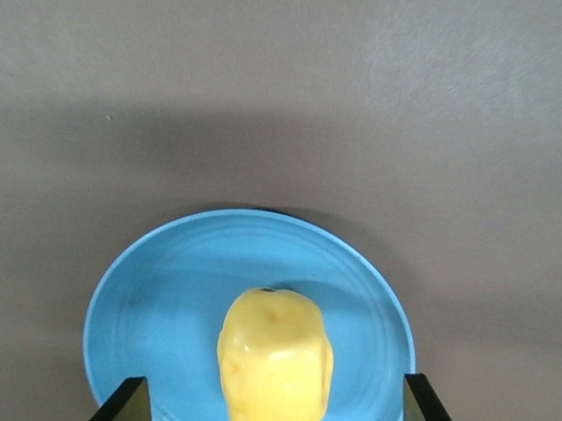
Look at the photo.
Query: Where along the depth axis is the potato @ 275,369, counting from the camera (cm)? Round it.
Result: 22
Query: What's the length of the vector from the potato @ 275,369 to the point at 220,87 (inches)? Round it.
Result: 6
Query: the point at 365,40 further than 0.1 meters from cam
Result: Yes.
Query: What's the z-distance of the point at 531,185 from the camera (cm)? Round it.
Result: 23
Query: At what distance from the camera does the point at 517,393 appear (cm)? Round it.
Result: 26
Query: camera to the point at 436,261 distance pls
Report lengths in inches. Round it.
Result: 10
